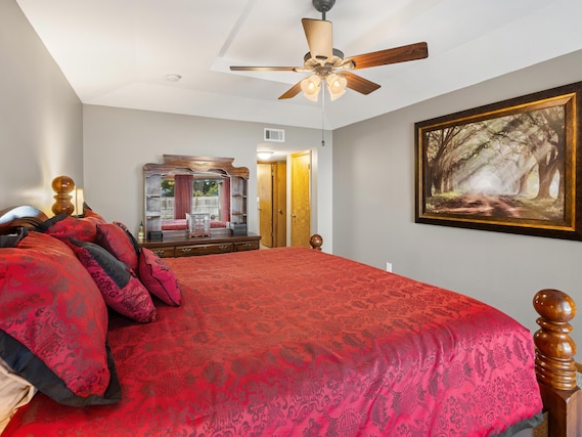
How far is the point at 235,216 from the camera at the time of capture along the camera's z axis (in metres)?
4.38

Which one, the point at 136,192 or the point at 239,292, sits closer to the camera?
the point at 239,292

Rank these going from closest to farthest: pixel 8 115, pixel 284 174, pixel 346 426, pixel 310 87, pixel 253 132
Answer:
1. pixel 346 426
2. pixel 8 115
3. pixel 310 87
4. pixel 253 132
5. pixel 284 174

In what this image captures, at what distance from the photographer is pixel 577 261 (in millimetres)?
2499

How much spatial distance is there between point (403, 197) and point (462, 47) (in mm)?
1714

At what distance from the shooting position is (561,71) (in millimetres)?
2537

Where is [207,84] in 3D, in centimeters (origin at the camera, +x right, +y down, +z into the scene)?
(-93, -149, 350)

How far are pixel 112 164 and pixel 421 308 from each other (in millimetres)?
3738

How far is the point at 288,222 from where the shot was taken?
6.26m

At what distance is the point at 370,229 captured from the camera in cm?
451

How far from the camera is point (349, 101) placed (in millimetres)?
4287

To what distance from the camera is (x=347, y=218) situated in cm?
497

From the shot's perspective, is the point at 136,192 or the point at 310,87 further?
the point at 136,192

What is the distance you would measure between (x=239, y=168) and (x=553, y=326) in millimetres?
3617

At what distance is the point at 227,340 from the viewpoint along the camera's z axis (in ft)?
3.79

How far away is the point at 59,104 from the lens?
2602mm

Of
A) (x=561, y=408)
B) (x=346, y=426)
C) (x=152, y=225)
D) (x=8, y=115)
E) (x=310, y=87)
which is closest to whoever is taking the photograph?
(x=346, y=426)

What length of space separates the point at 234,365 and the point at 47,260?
0.62m

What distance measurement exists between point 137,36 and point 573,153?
11.0ft

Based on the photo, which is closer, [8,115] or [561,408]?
[561,408]

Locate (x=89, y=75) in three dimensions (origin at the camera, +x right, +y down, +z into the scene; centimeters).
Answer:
(-185, -131, 285)

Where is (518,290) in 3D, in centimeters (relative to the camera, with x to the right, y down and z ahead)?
(200, 63, 288)

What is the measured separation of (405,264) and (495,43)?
2.42 meters
